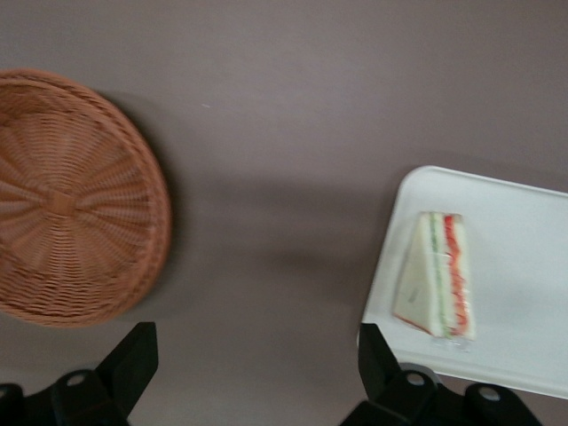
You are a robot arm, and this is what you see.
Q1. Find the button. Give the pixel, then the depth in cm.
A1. not in the image

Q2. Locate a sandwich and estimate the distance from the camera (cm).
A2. (437, 277), 37.0 centimetres

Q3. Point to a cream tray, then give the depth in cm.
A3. (523, 257), 41.9 centimetres

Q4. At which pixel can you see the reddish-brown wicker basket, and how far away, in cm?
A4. (62, 195), 42.5 centimetres

